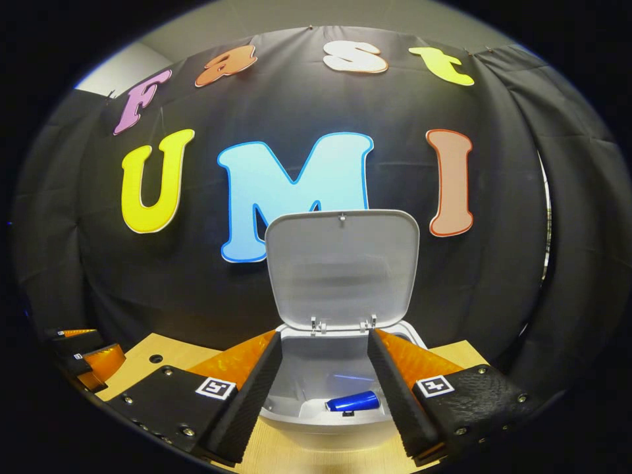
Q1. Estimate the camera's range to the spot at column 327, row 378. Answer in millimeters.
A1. 333

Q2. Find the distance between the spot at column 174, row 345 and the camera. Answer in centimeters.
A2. 50

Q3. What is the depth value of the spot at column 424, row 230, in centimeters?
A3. 42

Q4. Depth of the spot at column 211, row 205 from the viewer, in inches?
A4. 17

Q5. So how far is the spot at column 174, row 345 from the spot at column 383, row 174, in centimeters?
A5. 85

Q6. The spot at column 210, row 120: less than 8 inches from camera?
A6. Nope.

